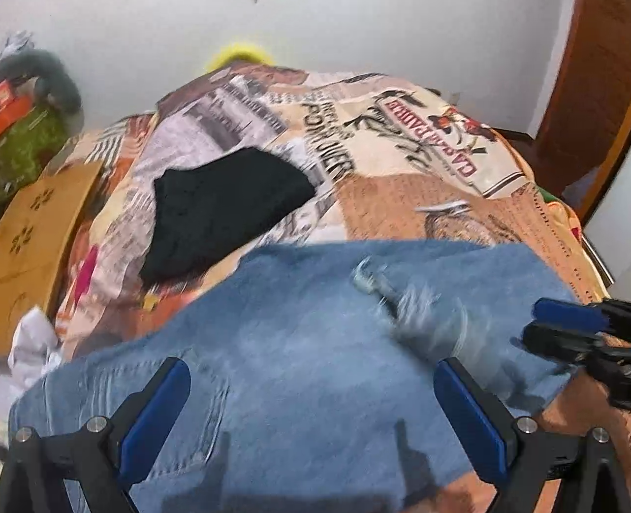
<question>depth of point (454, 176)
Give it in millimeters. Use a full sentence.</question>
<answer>The depth of point (454, 176) is 464 millimeters.</answer>
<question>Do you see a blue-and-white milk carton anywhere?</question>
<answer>No.</answer>
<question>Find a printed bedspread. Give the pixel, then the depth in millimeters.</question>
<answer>(409, 195), 391 millimeters</answer>
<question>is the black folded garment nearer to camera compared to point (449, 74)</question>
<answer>Yes.</answer>
